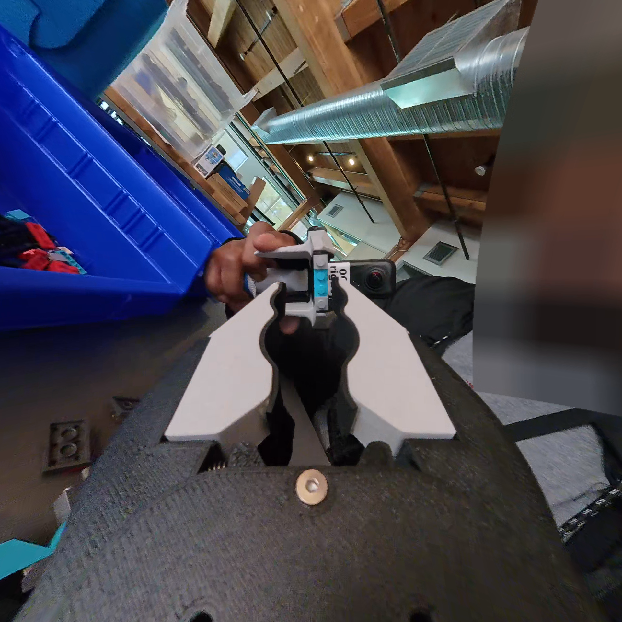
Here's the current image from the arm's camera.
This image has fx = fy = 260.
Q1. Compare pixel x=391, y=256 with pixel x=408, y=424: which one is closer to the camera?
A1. pixel x=408, y=424

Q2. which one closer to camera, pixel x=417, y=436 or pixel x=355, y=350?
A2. pixel x=417, y=436

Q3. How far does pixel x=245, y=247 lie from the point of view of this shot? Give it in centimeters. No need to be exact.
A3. 23 centimeters

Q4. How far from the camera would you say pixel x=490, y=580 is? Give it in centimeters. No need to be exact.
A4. 4 centimeters

